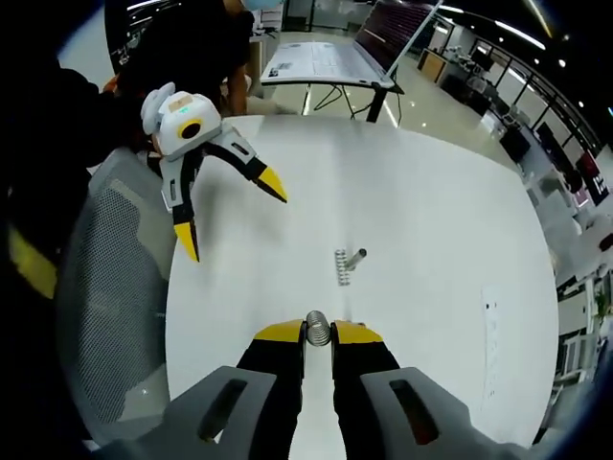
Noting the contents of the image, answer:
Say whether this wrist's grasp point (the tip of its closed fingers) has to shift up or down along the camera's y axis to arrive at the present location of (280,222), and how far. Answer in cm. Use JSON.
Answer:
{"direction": "up", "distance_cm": 8.0}

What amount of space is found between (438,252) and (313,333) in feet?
1.018

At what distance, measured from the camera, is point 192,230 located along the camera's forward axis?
207 mm

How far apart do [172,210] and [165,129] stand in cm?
9.5

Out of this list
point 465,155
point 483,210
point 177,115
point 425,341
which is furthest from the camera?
point 465,155

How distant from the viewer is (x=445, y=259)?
320 mm

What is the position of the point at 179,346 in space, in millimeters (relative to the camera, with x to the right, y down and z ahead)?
(-197, 164, 216)

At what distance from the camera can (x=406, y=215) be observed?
350 millimetres

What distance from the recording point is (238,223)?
0.309 metres

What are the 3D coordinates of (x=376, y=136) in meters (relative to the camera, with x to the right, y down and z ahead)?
(0.156, -0.243, 0.446)

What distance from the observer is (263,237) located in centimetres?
30.3

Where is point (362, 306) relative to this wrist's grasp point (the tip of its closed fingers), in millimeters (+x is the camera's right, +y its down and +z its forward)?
(66, 41, 148)

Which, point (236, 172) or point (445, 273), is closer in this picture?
point (445, 273)

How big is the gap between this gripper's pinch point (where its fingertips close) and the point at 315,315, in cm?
0.9

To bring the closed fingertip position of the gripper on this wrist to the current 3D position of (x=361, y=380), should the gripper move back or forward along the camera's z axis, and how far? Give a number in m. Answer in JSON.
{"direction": "back", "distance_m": 0.071}

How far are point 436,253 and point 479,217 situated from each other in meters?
0.210

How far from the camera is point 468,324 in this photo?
0.879 feet

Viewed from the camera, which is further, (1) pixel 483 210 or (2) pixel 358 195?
(1) pixel 483 210

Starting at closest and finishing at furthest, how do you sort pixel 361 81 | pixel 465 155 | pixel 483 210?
pixel 361 81
pixel 483 210
pixel 465 155

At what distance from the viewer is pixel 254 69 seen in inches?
59.10

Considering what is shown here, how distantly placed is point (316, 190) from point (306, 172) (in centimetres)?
4.4

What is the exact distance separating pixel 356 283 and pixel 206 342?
0.236 m

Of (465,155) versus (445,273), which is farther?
(465,155)

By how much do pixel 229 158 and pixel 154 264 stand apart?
21.1 centimetres

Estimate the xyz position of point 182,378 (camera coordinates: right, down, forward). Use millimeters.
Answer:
(-193, 211, 194)

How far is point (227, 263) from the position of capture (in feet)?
0.919

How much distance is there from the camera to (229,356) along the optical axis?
22.3 cm
